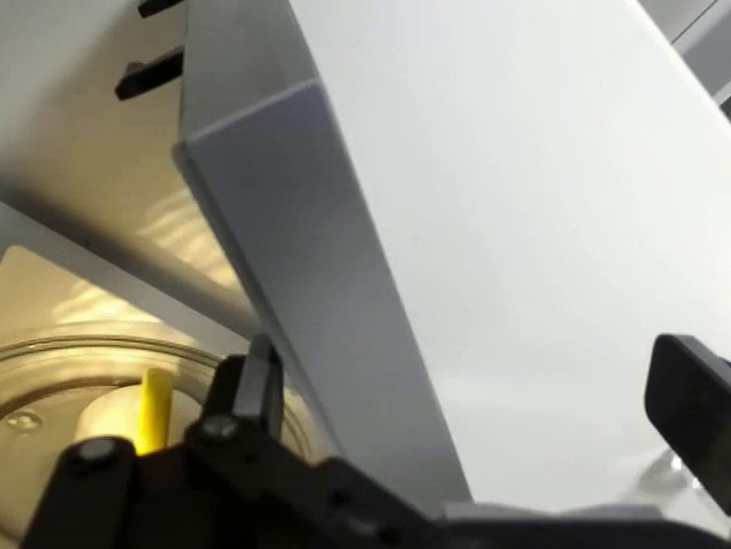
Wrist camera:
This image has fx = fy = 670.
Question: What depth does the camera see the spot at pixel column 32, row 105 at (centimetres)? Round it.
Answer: That's 34 cm.

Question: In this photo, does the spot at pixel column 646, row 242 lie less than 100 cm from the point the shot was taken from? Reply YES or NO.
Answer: YES

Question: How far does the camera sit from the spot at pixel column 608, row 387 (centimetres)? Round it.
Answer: Somewhere near 56 cm.

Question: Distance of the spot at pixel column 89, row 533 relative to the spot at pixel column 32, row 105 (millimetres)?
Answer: Roughly 308 mm in a straight line.

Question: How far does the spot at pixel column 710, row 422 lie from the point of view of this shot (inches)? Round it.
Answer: I'd say 5 in.

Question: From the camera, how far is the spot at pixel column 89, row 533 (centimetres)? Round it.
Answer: It's about 9 cm away.

